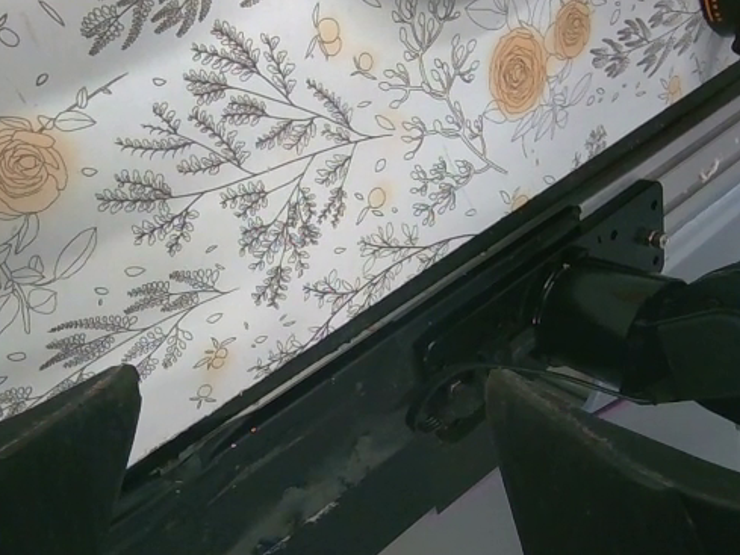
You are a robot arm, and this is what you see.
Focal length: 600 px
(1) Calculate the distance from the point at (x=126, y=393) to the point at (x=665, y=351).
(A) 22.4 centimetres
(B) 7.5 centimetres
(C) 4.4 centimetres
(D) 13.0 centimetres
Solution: (A)
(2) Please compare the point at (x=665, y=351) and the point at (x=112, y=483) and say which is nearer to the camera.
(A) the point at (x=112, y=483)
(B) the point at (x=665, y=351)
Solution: (A)
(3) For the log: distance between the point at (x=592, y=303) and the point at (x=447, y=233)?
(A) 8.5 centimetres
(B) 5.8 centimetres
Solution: (A)
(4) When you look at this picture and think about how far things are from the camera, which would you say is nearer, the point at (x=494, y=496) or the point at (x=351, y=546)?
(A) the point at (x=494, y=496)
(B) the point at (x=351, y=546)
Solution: (B)
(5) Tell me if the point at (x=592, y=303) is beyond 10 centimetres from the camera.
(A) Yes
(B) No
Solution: (A)
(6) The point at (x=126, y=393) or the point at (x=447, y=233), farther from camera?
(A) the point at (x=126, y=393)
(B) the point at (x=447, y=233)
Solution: (B)
